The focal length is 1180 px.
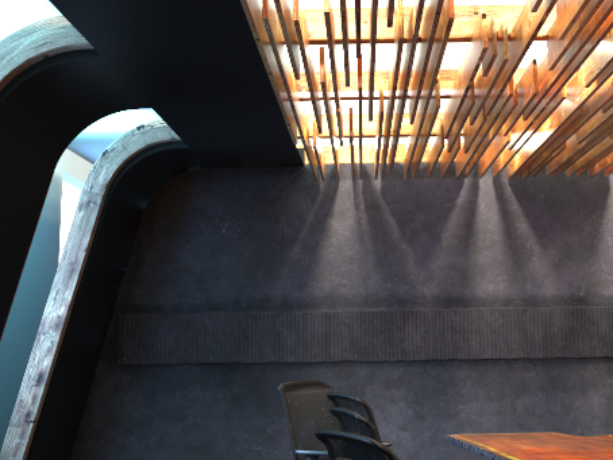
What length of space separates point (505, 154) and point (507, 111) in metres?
2.40

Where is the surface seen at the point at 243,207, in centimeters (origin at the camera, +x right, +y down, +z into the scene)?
(-59, -22, 1129)

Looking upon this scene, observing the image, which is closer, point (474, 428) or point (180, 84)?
point (180, 84)

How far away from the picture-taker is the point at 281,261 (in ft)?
36.8

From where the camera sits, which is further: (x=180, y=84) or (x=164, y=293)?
(x=164, y=293)

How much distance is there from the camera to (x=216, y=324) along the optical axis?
11.2 metres

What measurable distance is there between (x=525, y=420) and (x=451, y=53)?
384cm

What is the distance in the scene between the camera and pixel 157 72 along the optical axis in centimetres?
687

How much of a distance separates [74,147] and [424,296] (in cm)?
447

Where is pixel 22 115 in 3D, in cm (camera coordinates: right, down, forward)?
(-164, -66, 691)

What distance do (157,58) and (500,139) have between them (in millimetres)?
3635

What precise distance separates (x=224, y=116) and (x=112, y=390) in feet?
12.4

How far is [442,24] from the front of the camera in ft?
18.5

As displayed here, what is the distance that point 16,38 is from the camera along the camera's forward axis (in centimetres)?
642

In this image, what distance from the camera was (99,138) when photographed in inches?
496

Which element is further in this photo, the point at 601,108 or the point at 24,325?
the point at 24,325

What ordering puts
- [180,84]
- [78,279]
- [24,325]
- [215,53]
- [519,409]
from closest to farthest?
[215,53] < [180,84] < [78,279] < [519,409] < [24,325]

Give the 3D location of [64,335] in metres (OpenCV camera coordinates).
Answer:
(-1.90, 0.80, 9.71)

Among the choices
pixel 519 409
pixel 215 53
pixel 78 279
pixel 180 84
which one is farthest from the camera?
pixel 519 409

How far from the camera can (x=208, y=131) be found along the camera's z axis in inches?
354

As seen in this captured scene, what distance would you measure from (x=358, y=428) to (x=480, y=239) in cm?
589

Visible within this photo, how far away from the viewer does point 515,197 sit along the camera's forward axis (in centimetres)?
1117

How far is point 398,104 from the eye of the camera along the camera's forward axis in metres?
7.79
